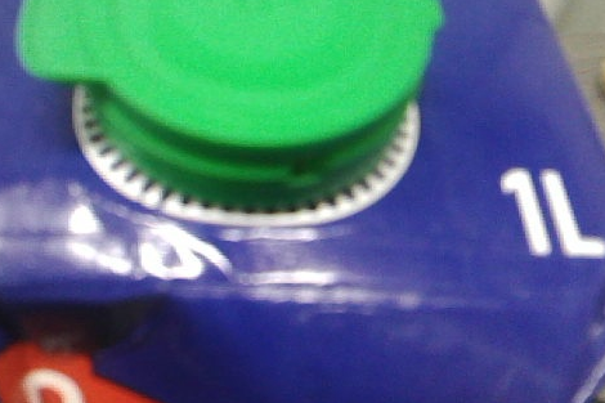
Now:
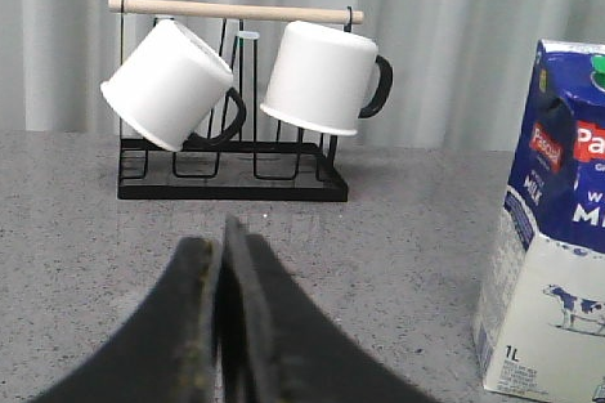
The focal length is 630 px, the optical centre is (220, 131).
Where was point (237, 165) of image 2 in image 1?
hidden
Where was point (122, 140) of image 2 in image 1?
out of view
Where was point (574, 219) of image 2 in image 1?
out of view
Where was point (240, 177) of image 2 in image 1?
hidden
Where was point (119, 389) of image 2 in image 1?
on the gripper
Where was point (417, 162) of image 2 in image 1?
hidden
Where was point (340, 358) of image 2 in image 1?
on the gripper
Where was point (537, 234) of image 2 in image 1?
out of view
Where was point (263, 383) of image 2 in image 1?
on the gripper
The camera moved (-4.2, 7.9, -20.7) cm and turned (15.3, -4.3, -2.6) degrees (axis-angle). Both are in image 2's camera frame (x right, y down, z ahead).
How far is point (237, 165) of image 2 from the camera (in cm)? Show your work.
Same point in image 1: hidden, so can't triangulate
Depth ≈ 69.0 cm
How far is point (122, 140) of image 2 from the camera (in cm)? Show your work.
Same point in image 1: out of view, so can't triangulate
Depth ≈ 71.3 cm
